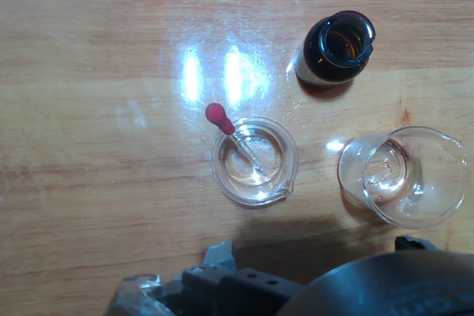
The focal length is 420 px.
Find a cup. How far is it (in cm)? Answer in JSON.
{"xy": [402, 166], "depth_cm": 42.1}
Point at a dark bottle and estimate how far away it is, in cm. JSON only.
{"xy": [335, 52], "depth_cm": 33.0}
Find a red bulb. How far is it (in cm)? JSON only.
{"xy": [217, 117], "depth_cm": 30.3}
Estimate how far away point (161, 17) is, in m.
0.422
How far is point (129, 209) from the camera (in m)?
0.426
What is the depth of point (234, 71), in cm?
42.2
